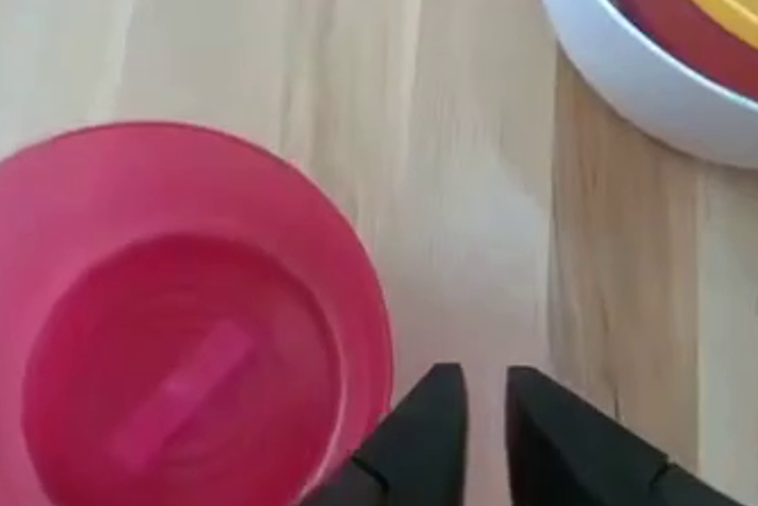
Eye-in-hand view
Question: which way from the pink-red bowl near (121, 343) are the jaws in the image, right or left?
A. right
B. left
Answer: A

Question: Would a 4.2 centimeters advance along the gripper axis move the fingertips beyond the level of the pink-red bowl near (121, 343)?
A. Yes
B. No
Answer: B

